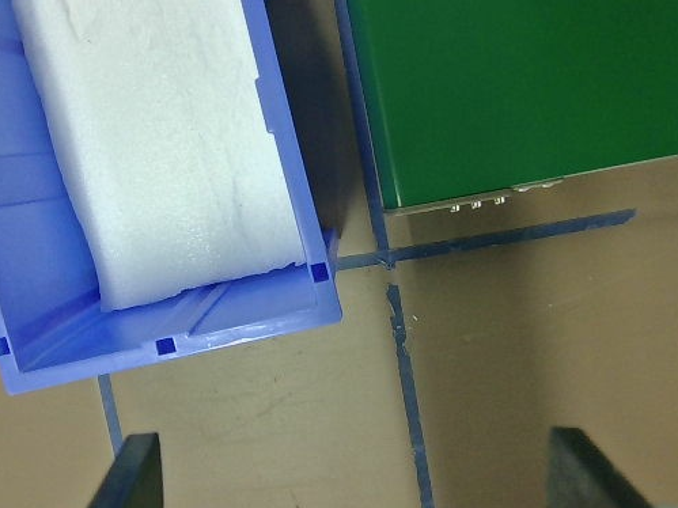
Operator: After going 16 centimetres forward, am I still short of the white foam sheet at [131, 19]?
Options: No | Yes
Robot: Yes
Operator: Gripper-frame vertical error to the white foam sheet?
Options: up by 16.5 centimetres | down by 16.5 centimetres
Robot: up by 16.5 centimetres
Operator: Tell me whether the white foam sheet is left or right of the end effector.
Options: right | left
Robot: left
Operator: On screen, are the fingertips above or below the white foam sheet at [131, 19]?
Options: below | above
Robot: below
